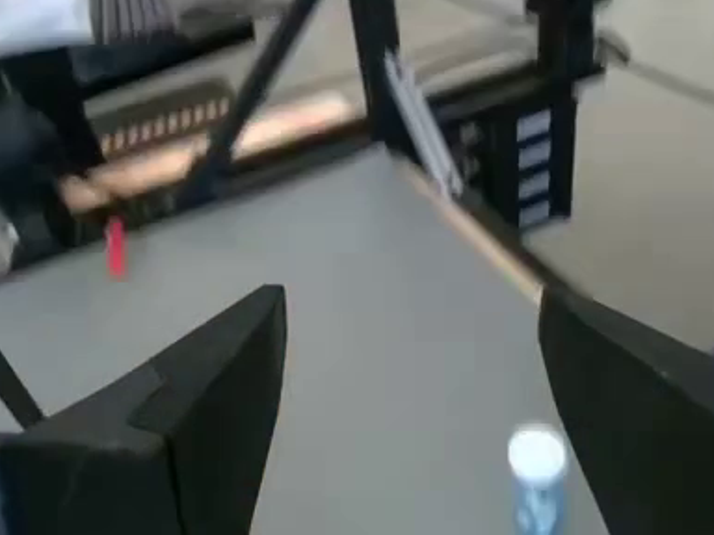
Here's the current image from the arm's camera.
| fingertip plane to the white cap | 13 cm |
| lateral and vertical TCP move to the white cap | Right: 7 cm and down: 15 cm |
